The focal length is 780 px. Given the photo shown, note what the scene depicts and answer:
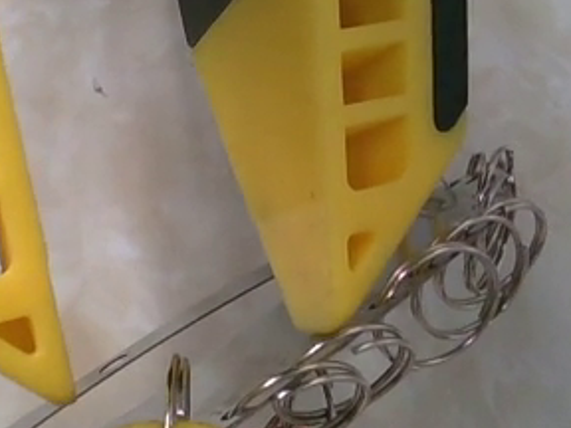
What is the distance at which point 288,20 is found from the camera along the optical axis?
0.117m

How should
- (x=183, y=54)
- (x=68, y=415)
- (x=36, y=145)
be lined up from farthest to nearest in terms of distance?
(x=183, y=54) > (x=36, y=145) > (x=68, y=415)

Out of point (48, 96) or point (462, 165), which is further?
point (462, 165)

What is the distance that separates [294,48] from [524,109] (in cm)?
26.3

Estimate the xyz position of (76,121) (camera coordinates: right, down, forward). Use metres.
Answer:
(-0.081, -0.036, 0.295)

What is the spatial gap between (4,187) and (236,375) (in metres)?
0.187

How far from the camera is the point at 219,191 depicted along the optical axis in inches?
11.80

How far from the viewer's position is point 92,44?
31.3 centimetres

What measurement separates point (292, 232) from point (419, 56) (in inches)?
1.34

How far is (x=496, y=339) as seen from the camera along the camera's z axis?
304 millimetres

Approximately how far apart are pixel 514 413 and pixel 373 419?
0.172 ft

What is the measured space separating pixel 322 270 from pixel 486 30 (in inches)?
11.10

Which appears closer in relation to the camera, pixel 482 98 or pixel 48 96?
pixel 48 96

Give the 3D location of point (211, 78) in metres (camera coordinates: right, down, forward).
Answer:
(-0.014, -0.026, 0.149)

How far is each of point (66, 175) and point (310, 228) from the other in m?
0.184

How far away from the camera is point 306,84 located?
115 mm

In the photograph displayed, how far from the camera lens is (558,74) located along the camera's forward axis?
0.372 meters

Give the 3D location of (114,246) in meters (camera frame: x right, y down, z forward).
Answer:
(-0.062, 0.012, 0.278)

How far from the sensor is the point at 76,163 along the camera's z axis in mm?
288

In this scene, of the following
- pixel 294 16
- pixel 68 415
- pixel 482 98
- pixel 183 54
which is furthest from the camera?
pixel 482 98

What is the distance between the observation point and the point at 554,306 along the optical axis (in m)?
0.317

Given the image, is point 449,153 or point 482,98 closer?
point 449,153

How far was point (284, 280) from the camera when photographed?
13.4cm
